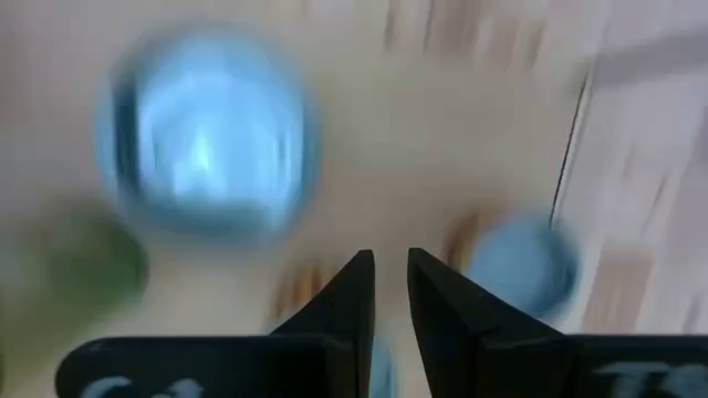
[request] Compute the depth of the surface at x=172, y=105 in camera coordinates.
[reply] 17.9 centimetres
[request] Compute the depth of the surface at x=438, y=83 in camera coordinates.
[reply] 19.2 centimetres
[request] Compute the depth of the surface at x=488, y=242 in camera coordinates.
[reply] 20.8 centimetres
